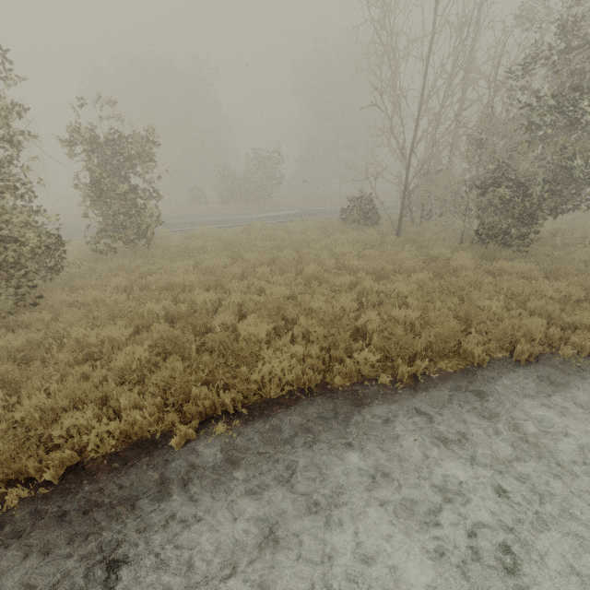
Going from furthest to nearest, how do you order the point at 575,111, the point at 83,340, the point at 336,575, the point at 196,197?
the point at 196,197
the point at 575,111
the point at 83,340
the point at 336,575

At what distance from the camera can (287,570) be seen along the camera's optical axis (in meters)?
2.80

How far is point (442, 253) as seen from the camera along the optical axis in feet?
33.8

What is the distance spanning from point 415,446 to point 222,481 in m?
2.52

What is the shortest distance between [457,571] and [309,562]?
1.40 meters

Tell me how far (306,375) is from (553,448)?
3.46 metres

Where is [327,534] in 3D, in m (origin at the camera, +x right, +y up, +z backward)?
(0.34, -2.48, -3.06)

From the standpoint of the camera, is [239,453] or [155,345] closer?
[239,453]

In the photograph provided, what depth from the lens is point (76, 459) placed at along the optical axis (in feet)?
12.1

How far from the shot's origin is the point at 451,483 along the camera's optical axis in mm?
3520

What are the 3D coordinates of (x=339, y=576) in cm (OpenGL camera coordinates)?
(42, -263, -276)

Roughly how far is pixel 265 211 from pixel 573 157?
18.8 meters

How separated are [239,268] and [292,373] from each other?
18.0ft

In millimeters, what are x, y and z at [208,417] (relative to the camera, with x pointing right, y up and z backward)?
(-1273, -1803, -4355)

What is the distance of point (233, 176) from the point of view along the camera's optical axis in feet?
95.8

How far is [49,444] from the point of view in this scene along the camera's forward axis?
3.66 m

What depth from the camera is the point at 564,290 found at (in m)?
6.91

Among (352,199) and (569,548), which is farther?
(352,199)

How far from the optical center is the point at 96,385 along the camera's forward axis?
491cm

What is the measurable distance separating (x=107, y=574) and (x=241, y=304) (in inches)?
209

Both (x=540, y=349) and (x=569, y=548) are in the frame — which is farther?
(x=540, y=349)

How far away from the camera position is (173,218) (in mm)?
21672

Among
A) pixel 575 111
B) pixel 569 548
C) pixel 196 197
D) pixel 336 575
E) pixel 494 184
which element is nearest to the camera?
pixel 336 575
